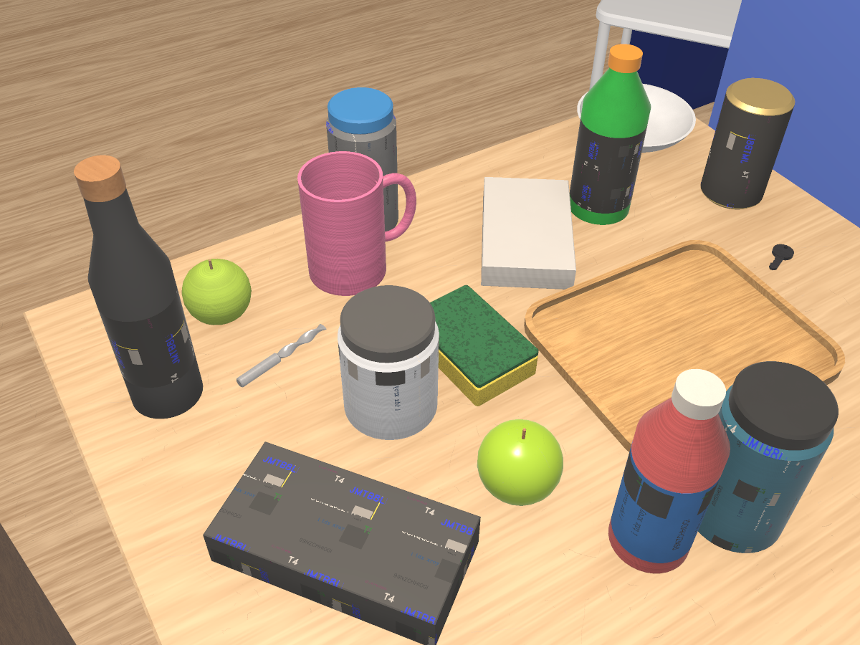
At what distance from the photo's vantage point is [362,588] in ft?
1.935

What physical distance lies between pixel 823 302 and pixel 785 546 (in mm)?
283

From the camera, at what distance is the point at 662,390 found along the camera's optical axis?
2.486ft

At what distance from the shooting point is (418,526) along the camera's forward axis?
0.623 metres

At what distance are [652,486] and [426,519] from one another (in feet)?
0.524

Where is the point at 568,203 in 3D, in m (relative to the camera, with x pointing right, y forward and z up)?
(0.141, 0.900, 0.121)

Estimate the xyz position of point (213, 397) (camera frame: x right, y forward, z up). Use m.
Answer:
(-0.184, 0.752, -0.064)

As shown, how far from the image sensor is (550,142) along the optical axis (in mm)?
1023

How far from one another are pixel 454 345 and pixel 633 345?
16.7cm

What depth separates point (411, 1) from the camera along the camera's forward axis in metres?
3.223

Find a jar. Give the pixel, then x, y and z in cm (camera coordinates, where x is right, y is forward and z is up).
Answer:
[767, 453], at (21.6, 56.6, -8.4)

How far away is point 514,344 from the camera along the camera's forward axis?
29.77 inches

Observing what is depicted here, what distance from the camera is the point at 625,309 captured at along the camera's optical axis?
0.827 m

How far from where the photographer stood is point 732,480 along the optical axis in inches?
23.60

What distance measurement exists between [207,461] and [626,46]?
527 millimetres

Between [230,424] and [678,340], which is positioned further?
[678,340]

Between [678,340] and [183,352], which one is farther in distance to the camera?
[678,340]

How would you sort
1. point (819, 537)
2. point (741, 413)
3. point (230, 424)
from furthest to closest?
point (230, 424)
point (819, 537)
point (741, 413)
